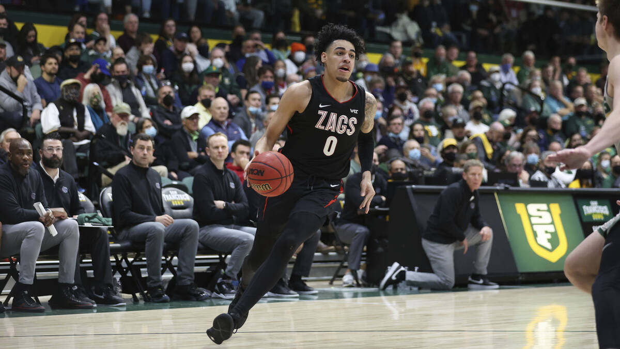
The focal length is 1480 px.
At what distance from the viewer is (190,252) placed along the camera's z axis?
15.5 metres

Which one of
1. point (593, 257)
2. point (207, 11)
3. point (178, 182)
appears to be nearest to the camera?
point (593, 257)

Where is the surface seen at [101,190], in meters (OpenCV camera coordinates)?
(-2.41, 0.18, 17.06)

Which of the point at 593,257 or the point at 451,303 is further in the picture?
the point at 451,303

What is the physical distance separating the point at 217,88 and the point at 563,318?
13.8 meters

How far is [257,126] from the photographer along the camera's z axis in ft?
78.6

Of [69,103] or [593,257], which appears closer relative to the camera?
[593,257]

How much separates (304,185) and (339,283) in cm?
1052

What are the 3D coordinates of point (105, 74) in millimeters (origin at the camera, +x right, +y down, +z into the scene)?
(-3011, -1477, 21766)

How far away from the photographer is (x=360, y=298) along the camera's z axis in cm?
1625

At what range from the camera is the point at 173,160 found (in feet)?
67.1

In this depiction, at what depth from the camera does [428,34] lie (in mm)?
37281

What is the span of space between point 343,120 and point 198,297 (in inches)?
238

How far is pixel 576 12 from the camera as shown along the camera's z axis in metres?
43.3

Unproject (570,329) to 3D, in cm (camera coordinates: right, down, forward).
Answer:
(192, 114, 1093)

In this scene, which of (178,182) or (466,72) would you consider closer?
(178,182)

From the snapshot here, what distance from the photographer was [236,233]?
16.1 meters

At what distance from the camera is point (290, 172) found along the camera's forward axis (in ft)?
31.0

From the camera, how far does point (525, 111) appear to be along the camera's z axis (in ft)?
111

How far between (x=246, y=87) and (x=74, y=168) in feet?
30.1

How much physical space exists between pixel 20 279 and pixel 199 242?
330cm

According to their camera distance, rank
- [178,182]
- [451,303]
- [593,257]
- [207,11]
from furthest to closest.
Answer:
[207,11] → [178,182] → [451,303] → [593,257]

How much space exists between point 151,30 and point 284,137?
29.4 ft
